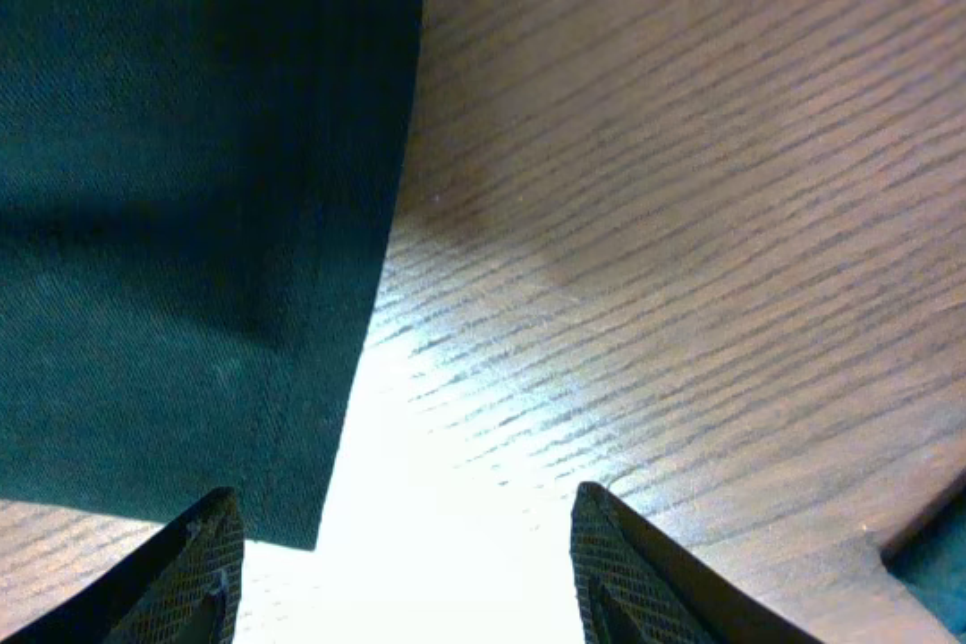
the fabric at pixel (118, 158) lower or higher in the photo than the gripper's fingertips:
Higher
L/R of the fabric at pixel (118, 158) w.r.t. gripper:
Left
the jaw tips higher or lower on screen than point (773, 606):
Higher
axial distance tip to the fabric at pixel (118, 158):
5.2 cm
